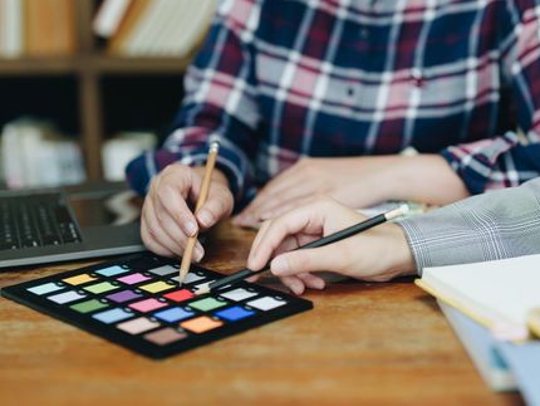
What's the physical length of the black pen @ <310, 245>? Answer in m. 0.194 m
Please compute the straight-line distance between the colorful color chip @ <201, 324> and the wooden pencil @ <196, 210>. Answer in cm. 23.4 cm
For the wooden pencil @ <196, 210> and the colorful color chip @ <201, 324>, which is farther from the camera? The wooden pencil
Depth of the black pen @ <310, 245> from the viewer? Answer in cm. 106.8 cm
